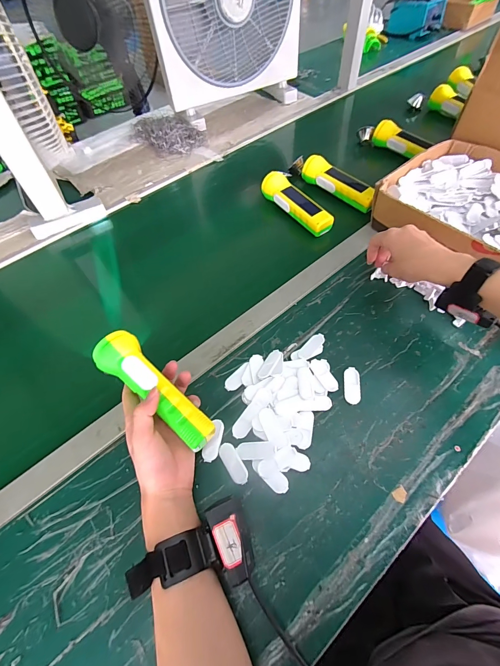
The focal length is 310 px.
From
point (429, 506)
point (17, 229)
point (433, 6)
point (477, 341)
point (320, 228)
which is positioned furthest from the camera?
point (433, 6)

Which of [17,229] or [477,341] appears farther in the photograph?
[17,229]

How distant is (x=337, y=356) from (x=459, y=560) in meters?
0.33

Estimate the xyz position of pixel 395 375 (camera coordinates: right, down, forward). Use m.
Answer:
(0.198, 0.058, 0.422)

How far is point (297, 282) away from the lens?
51.1 centimetres

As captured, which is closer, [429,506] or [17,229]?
[429,506]

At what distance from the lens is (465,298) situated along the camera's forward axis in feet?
1.18

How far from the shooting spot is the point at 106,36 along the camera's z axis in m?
0.91

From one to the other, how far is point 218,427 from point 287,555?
0.15 m

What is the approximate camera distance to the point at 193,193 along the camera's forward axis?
0.98m

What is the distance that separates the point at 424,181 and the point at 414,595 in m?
0.62

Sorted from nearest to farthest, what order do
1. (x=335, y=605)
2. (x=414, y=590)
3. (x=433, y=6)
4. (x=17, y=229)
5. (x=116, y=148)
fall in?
(x=335, y=605), (x=414, y=590), (x=17, y=229), (x=116, y=148), (x=433, y=6)

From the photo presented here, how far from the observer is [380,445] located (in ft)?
1.23

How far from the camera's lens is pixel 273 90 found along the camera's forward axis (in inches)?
34.72

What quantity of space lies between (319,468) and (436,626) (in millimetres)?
231

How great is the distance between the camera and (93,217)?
0.64 meters

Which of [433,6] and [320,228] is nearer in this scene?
[320,228]

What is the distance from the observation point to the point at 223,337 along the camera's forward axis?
0.47 m

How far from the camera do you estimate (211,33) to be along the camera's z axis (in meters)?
0.72

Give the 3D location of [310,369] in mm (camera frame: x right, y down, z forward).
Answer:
(81, 50, 421)

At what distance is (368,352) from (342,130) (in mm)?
868

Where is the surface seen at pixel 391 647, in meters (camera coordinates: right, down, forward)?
(0.168, 0.373, 0.367)

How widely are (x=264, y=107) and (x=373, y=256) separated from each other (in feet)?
2.15
